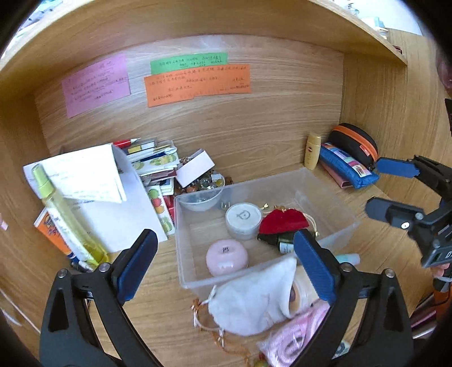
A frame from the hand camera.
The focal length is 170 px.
Please give distance of the red velvet pouch at column 282, row 222 from the round pink jar at column 226, row 257. [cm] Just the number.
Answer: 10.8
How wide does the white-lidded round tub measure, in cm? Just the number.
Answer: 6.0
What is the depth value of the white drawstring cloth pouch at column 254, row 299, in cm? Just the number.
Answer: 14.0
Tell me the distance from the viewpoint to the red velvet pouch at column 282, row 222. [cm] Just the number.
Answer: 26.3
Tell me the distance between the camera and the round pink jar. [cm] Just the number.
Answer: 21.6
Estimate the distance from the camera to the white-lidded round tub. [cm] Just the number.
Answer: 28.7
